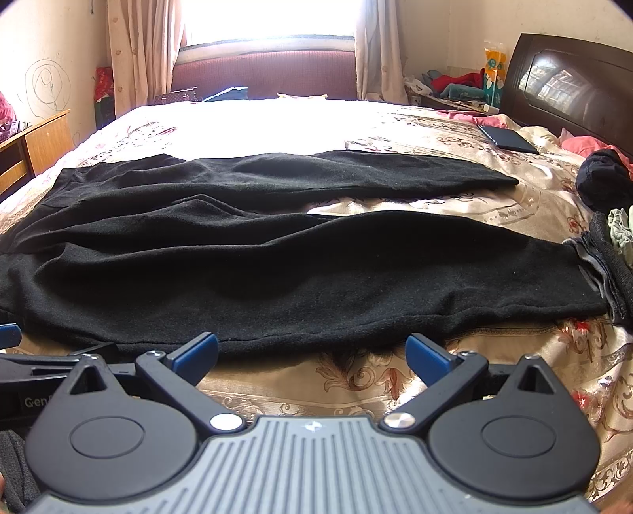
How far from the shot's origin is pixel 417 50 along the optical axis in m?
1.62

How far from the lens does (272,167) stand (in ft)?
1.36

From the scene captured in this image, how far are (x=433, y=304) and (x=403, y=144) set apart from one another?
0.48 meters

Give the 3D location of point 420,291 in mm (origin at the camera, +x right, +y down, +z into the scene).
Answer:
(86, 20, 222)

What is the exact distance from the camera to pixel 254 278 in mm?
240

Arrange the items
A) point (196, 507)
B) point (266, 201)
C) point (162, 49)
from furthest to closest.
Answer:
point (162, 49), point (266, 201), point (196, 507)

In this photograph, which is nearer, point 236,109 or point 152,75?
point 236,109

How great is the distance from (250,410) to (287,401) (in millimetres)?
23

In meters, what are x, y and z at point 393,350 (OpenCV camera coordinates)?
(0.054, 0.055, 0.183)

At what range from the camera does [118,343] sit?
0.588 ft

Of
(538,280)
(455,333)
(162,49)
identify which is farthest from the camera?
(162,49)

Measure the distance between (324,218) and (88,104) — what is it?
2.51 m

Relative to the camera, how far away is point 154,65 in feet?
5.16

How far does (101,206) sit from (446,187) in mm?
465

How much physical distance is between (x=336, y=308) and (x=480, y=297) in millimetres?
116

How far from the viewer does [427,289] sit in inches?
8.81

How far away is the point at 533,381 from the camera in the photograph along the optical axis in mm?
65

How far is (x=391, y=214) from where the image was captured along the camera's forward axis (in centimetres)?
27.2

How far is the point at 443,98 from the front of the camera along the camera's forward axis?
1515 mm

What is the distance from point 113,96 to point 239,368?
2.51 m

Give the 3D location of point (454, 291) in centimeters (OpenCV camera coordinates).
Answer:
(11.1, 2.0, 21.0)

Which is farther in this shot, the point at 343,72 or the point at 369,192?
the point at 343,72

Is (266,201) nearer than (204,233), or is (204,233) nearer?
(204,233)
